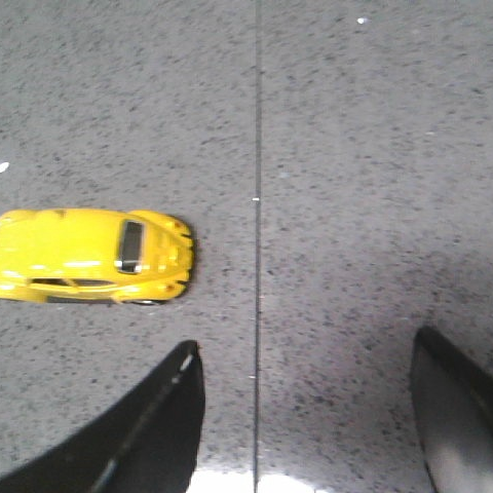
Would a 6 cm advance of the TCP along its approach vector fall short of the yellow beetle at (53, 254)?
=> Yes.
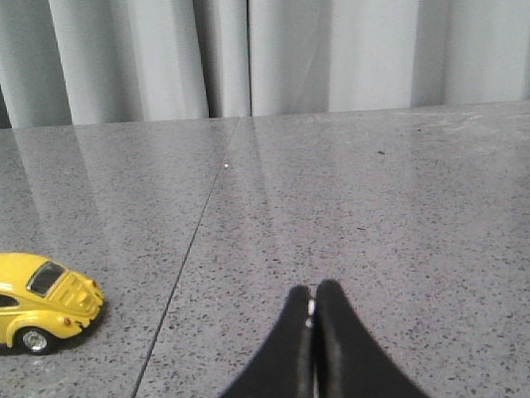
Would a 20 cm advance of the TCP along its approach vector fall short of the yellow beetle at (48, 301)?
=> No.
